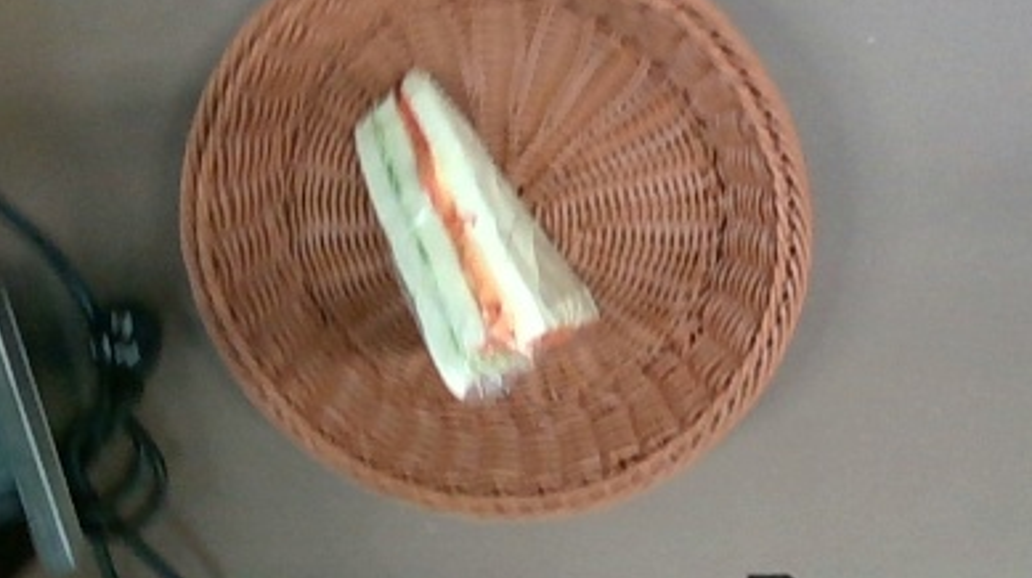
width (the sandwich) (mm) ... 62
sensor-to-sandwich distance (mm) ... 425
